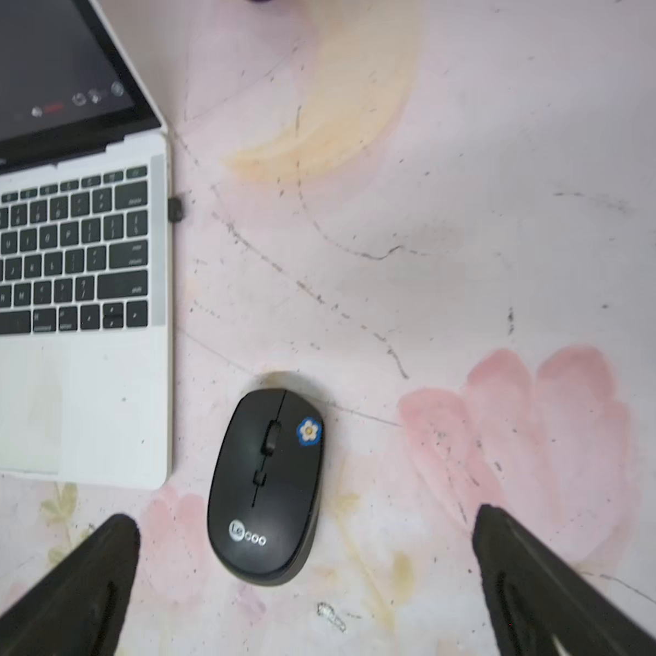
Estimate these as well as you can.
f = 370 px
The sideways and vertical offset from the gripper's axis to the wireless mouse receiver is 8.4cm to the left and 4.3cm up.
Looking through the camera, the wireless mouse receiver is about 23.5cm away.
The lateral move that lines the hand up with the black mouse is 2.0cm to the left.
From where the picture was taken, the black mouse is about 19.0cm away.
